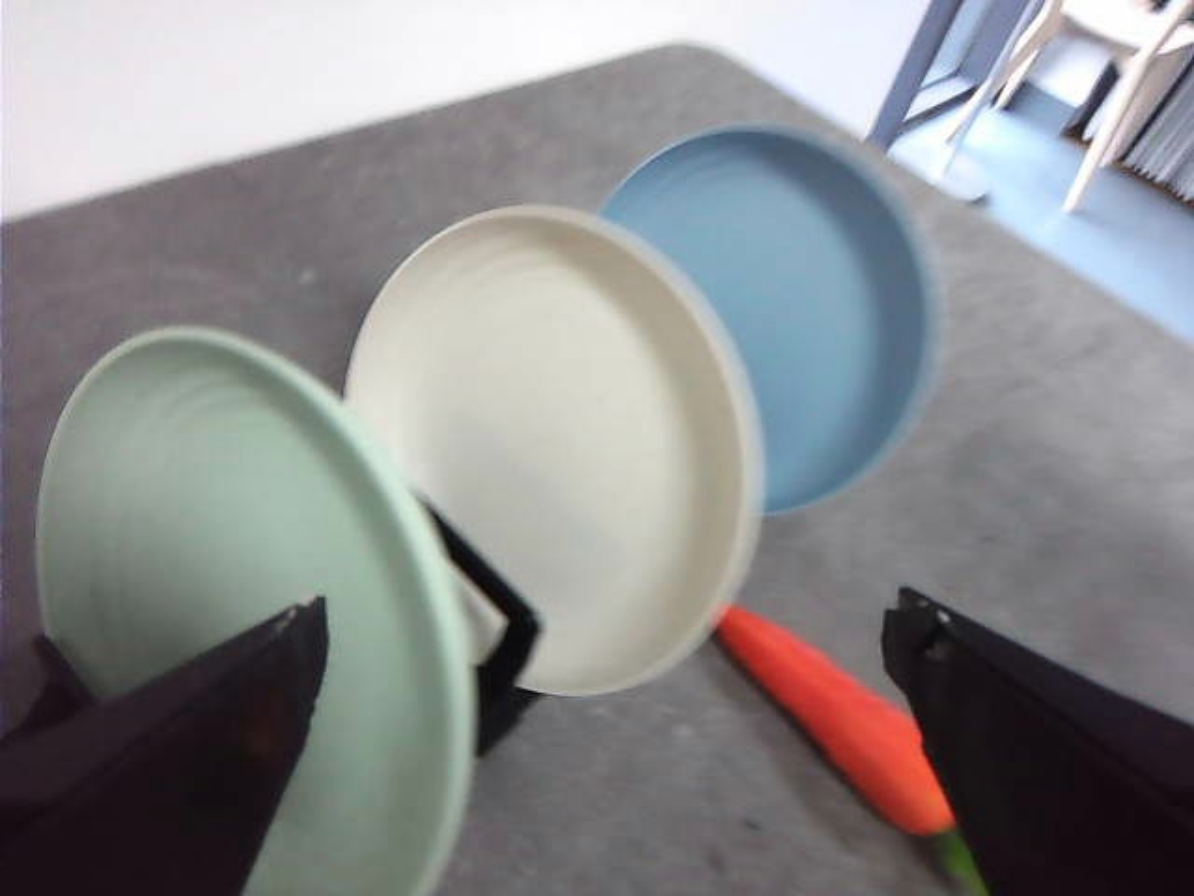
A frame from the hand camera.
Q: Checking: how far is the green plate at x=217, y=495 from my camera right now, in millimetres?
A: 278 millimetres
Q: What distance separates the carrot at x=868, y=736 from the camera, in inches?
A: 15.1 inches
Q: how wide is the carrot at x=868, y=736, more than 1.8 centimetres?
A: yes
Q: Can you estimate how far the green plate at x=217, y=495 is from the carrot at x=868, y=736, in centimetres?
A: 29.0 centimetres
